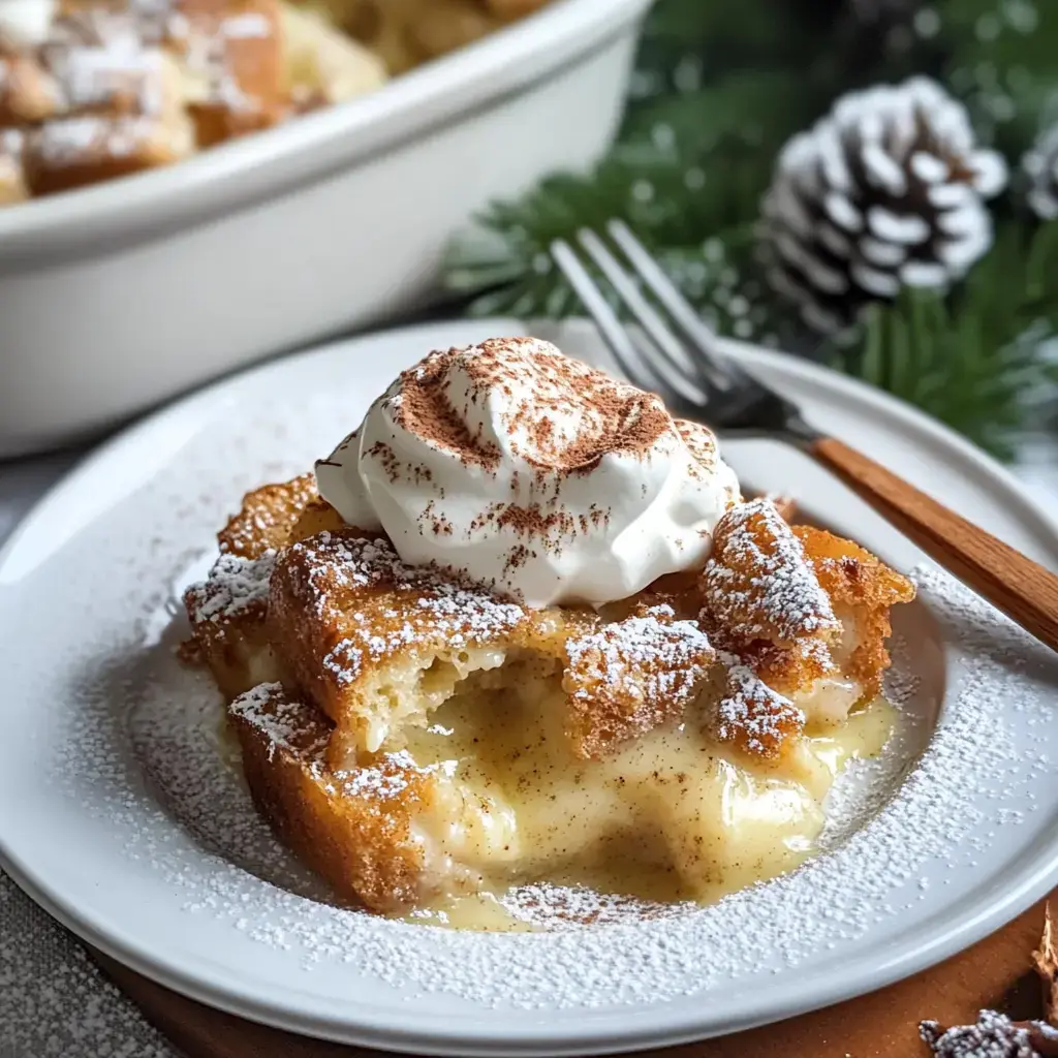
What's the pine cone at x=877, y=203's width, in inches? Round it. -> The pine cone at x=877, y=203: about 2 in.
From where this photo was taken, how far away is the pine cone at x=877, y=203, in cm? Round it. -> The camera is 49 cm from the pine cone at x=877, y=203.
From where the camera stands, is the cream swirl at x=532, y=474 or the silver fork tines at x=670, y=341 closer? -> The cream swirl is closer.
